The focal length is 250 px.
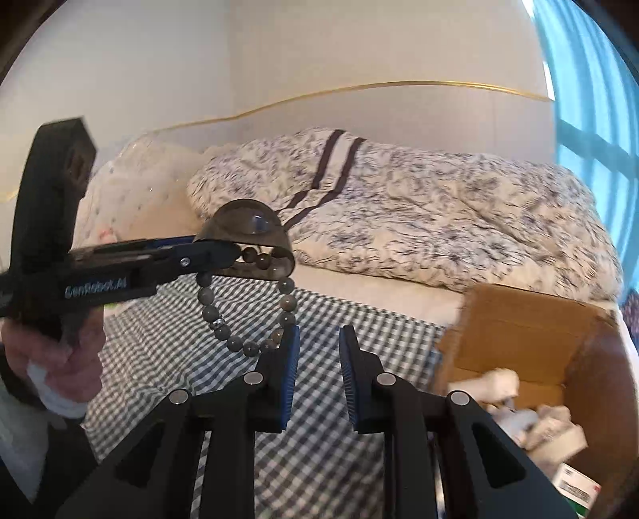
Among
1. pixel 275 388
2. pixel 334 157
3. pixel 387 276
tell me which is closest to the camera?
pixel 275 388

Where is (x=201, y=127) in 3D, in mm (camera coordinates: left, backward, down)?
(830, -1384, -989)

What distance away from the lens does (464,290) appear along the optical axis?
436mm

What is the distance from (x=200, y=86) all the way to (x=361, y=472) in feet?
6.808

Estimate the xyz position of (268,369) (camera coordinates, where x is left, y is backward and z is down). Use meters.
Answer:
(0.020, -0.090, 0.040)

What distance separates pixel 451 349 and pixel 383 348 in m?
0.205

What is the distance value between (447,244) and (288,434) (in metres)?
0.459

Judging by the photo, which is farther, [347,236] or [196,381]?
[347,236]

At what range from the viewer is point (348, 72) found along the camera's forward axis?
1.016m

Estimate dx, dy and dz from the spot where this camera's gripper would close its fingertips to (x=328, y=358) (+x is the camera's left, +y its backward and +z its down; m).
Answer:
(-0.013, -0.239, 0.105)

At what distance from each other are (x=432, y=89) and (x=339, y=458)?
52.79 inches

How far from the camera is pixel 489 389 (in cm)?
21.8

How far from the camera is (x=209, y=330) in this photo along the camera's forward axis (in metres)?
0.454

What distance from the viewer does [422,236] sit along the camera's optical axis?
517mm

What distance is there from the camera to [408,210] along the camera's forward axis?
2.214 ft

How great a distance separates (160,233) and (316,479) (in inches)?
40.73

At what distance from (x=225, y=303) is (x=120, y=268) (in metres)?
0.468

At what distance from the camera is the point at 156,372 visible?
35.4cm

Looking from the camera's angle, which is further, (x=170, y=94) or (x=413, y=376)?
(x=170, y=94)

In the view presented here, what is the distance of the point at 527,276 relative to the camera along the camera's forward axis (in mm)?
348

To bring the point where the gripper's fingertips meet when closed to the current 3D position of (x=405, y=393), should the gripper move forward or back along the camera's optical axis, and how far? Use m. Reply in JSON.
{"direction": "back", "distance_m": 0.057}

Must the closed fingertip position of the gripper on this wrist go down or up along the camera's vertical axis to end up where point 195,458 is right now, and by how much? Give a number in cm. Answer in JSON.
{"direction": "down", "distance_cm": 2.3}

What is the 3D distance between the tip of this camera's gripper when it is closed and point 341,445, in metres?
0.207

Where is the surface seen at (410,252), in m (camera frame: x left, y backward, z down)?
(-0.192, -0.494, -0.032)

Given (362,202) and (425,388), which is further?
(362,202)

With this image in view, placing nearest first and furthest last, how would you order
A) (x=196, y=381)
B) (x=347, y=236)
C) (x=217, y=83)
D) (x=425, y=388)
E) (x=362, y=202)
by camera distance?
(x=425, y=388) → (x=196, y=381) → (x=347, y=236) → (x=362, y=202) → (x=217, y=83)

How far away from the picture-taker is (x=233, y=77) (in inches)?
55.30
